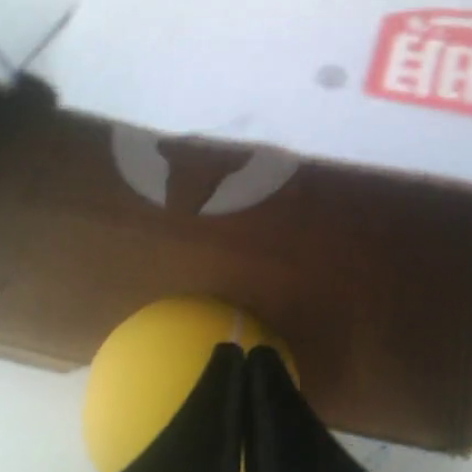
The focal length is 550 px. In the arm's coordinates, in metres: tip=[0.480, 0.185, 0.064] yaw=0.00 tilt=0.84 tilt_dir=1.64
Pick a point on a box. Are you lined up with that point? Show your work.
Box: at (294, 217)
Going straight down, the gripper lands at: (252, 425)
Offset right in the image ≈ 0.015 m
Offset up in the image ≈ 0.071 m
Image right, in the arm's axes = (cos(yaw), sin(yaw)) = (cos(0.00), sin(0.00)) = (1.000, 0.000)
Image up, in the arm's axes = (-sin(yaw), cos(yaw)) = (0.000, 1.000)
Move = offset right × image right + offset up × image up = 0.015 × (1.000, 0.000) + 0.071 × (0.000, 1.000) = (0.015, 0.071) m
New position = tip + move = (0.480, 0.185) + (0.015, 0.071) = (0.495, 0.256) m
Distance to move = √(0.015² + 0.071²) = 0.073 m
Lined up (within 0.02 m)? 0.073 ≥ 0.02, so no
